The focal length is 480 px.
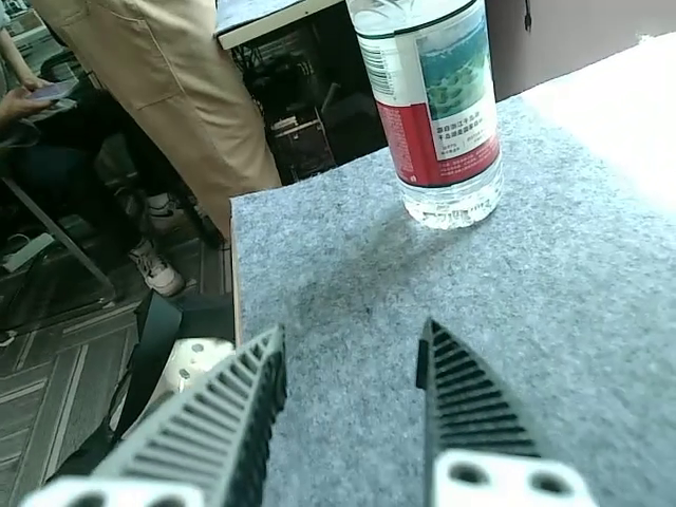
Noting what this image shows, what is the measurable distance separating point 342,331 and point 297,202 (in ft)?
0.407

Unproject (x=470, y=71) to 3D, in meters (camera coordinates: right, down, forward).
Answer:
(0.063, -0.084, 0.220)

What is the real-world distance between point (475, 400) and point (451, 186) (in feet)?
0.580

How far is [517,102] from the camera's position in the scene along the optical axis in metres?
0.348

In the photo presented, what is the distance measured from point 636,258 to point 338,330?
0.489ft

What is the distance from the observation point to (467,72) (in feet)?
0.721

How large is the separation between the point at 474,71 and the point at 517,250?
0.094m

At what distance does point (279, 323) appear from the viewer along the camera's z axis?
265mm

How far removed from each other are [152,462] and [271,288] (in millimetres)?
205

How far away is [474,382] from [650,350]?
14.0 centimetres

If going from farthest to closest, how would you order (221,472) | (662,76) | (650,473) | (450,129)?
1. (662,76)
2. (450,129)
3. (650,473)
4. (221,472)

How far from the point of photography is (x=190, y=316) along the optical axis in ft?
1.368

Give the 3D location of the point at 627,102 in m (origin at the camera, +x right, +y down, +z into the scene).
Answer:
(0.192, -0.099, 0.313)

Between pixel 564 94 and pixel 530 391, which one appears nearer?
pixel 530 391

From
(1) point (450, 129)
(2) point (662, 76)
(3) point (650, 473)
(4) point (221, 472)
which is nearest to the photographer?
(4) point (221, 472)

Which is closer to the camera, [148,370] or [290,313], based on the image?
[290,313]

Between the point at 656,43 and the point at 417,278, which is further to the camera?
the point at 656,43

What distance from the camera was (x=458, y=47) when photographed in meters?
0.212

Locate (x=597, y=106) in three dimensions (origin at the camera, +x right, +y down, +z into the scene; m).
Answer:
(0.176, -0.099, 0.320)

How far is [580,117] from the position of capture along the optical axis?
0.316m

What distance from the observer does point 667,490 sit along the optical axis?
163mm

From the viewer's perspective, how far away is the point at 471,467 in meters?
0.076

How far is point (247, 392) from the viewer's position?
0.332 feet
